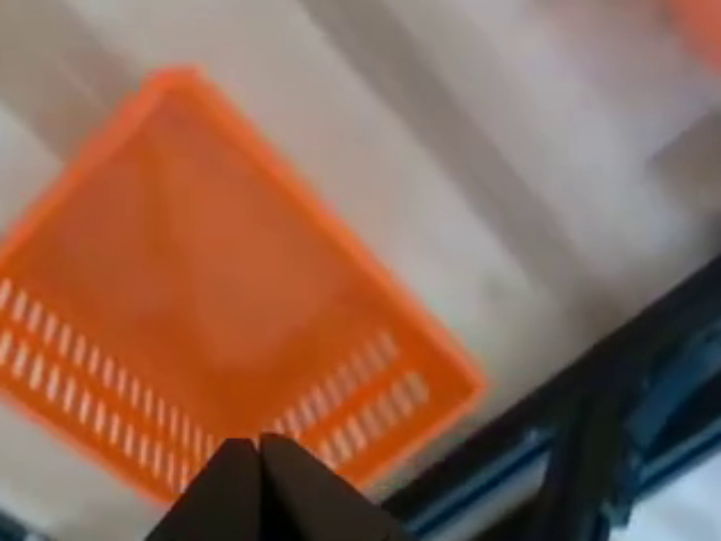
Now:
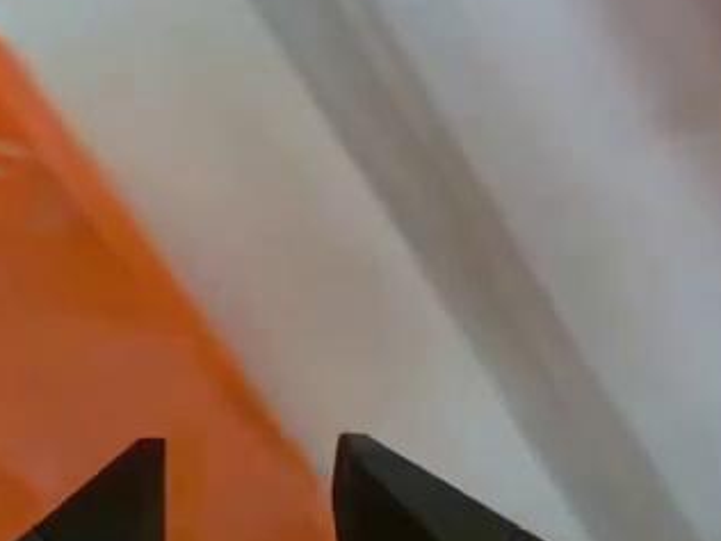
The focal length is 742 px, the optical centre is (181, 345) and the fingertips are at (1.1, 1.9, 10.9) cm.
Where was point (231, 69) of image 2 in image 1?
[262, 19]
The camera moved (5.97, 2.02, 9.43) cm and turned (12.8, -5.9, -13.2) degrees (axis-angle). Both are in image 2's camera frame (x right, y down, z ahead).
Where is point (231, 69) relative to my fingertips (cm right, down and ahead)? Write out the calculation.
In image 1: (262, 19)
Lens distortion: small
With the camera's turn undone = (262, 19) rotated by (-12.8, 5.9, 13.2) degrees = (383, 230)
Shift in y = 230 - 69 = 161 px
Pixels from centre = 230 - 345 = -115 px
Depth = (focal length * move down - pixels from centre * move ahead) / shift = (742 * 2.02 - (-115) * 9.43) / 161 = (1498.84 - (-1084.45)) / 161 = 2583.29 / 161 = 16.0 cm
Right of the camera = (x - centre x) * depth / focal length = (231 - 181) * 16.0 / 742 = 1.1 cm
Down from the camera = (y - centre y) * depth / focal length = (69 - 345) * 16.0 / 742 = -6.0 cm
Offset = (right, down, depth) - fingertips = (1.1, -6.0, 16.0) - (1.1, 1.9, 10.9) = (0.0, -7.9, 5.1) cm
Is that point where the fingertips would close? no
